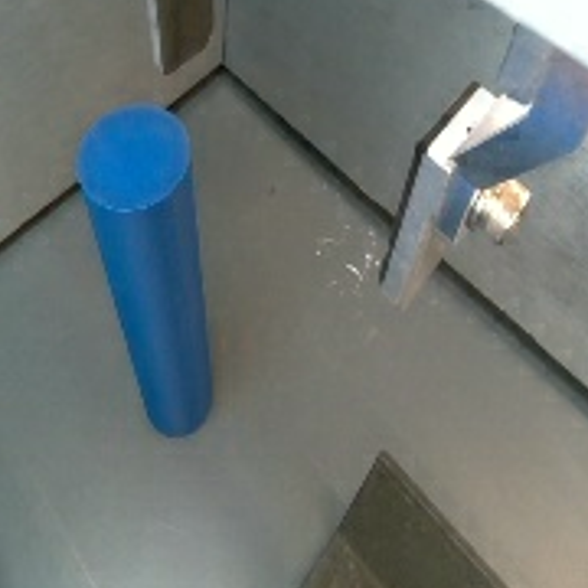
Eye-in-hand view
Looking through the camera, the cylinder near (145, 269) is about 188 mm away.
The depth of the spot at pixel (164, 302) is 205 mm.
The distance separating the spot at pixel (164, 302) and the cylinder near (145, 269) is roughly 20 mm.
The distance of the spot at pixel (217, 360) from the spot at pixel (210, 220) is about 84 mm.
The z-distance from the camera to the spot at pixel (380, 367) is 319 mm.
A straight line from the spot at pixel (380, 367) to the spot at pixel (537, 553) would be 106 mm long.
